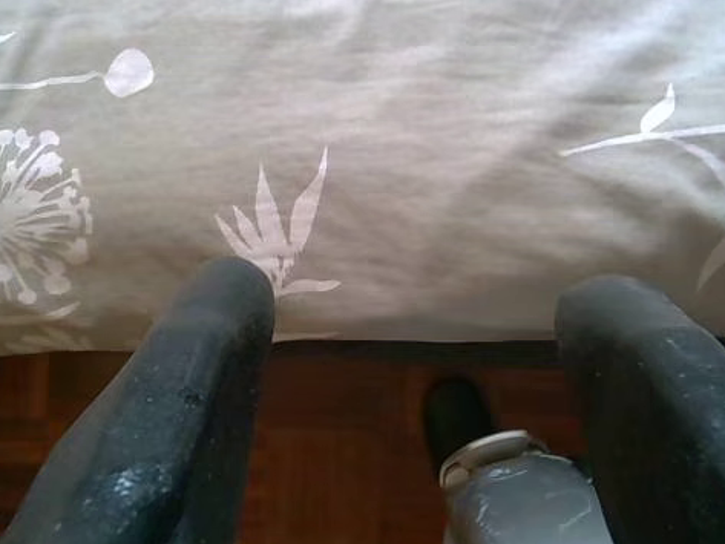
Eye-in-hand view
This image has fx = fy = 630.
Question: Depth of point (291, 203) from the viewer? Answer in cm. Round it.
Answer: ~27 centimeters.

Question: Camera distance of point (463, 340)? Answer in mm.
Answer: ~297 millimeters.

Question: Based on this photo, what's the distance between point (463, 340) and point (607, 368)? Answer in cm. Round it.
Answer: ~21 centimeters.

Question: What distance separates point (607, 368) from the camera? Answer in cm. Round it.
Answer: ~8 centimeters.

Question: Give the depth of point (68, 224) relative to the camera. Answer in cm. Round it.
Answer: ~28 centimeters.

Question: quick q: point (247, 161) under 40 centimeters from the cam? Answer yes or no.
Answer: Yes.

